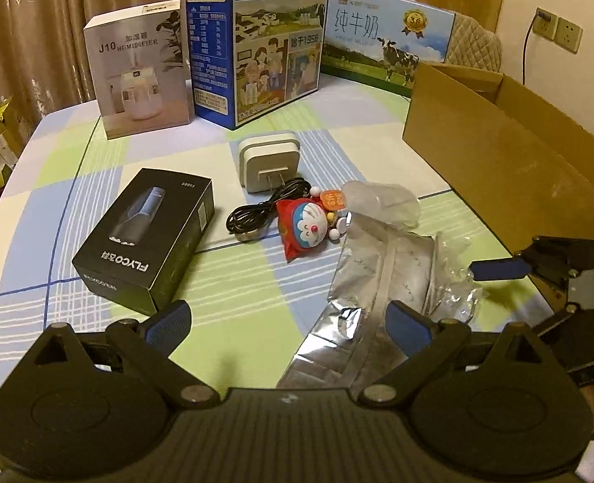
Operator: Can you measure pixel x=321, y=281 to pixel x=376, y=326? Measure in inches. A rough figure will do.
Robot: 3 inches
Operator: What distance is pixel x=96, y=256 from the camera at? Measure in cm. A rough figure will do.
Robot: 21 centimeters
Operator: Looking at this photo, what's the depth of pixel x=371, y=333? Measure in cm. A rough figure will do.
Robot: 18 centimeters
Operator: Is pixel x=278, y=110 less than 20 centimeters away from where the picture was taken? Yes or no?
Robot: no
